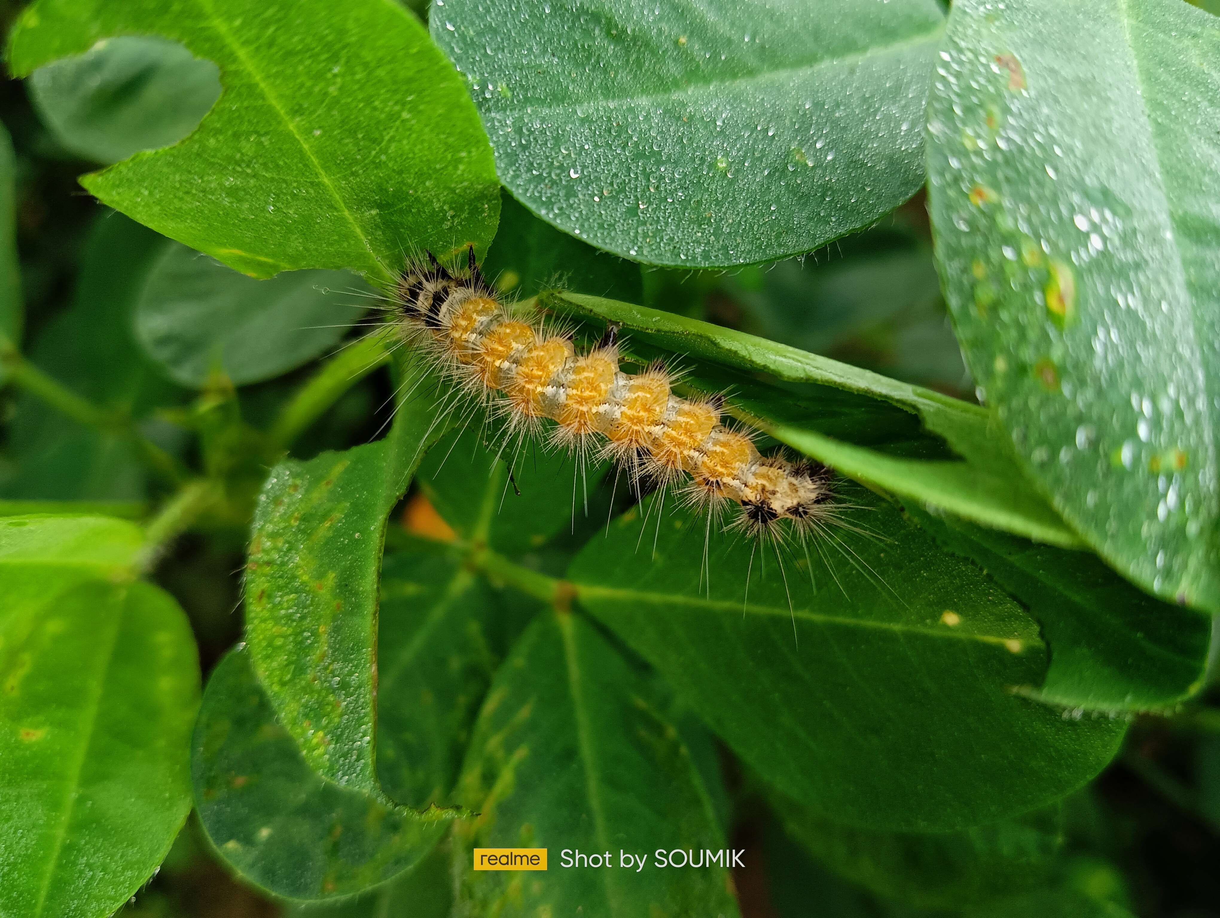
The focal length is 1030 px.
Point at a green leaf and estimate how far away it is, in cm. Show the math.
Pixel: (852, 665)
Edges: (583, 552), (1096, 772)
Size in pixels = √((1096 − 583)² + (772 − 552)²) = 558 px
Actual size ≈ 3.7 cm
Depth = focal length × actual size ÷ size in pixels = 1030 × 3.7 ÷ 558 = 6.8 cm
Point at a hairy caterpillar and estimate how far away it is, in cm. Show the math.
Pixel: (604, 402)
Edges: (395, 289), (824, 519)
Size in pixels = √((824 − 395)² + (519 − 289)²) = 487 px
Actual size ≈ 3.8 cm
Depth = focal length × actual size ÷ size in pixels = 1030 × 3.8 ÷ 487 = 8.0 cm
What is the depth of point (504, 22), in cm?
5.9
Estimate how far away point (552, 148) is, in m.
0.059
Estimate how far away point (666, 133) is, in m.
0.061
